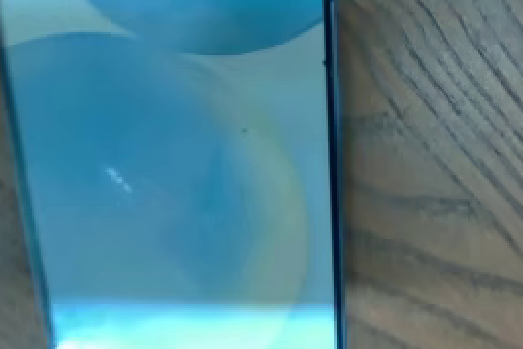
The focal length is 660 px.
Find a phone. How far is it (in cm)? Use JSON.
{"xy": [171, 210], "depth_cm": 16.6}
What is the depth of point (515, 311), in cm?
18.3
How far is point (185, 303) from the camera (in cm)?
17.4
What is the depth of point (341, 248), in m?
0.170
